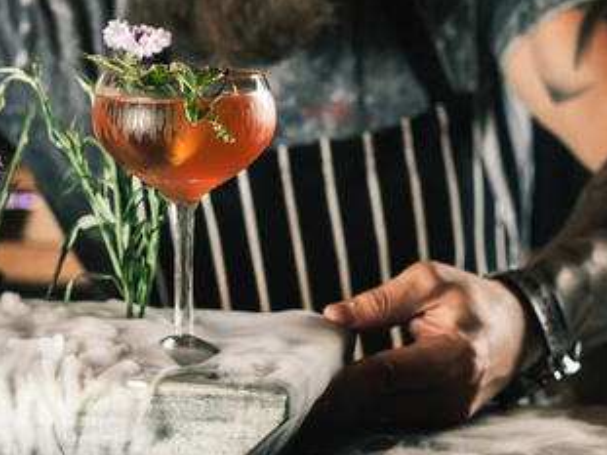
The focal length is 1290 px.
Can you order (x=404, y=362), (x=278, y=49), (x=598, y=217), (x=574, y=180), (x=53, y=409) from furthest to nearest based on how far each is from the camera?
(x=574, y=180) > (x=278, y=49) > (x=598, y=217) > (x=404, y=362) > (x=53, y=409)

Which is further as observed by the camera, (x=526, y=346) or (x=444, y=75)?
(x=444, y=75)

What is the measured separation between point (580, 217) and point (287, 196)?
44 cm

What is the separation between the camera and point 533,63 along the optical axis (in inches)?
61.5

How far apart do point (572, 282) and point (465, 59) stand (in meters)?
0.55

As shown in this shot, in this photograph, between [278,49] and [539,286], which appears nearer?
[539,286]

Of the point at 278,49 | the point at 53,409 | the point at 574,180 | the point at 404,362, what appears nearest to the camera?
the point at 53,409

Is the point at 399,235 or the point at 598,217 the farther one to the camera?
the point at 399,235

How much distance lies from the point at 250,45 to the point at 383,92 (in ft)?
0.58

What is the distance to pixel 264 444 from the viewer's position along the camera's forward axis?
0.82m

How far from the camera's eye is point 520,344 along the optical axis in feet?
3.53

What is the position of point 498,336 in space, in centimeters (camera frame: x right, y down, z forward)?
(16, 9, 104)

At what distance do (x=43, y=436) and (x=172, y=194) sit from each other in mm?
203

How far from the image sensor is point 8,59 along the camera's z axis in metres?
1.65

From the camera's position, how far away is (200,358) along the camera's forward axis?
85 cm

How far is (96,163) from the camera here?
159 centimetres

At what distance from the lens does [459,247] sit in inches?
65.6

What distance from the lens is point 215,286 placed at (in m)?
1.66

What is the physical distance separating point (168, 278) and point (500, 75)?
0.50m

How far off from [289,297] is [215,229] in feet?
0.43

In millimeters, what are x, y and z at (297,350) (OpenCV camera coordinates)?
(-4, 84, 876)

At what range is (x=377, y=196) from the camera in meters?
1.64

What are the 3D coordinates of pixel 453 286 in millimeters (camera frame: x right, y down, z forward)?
(118, 46, 1018)
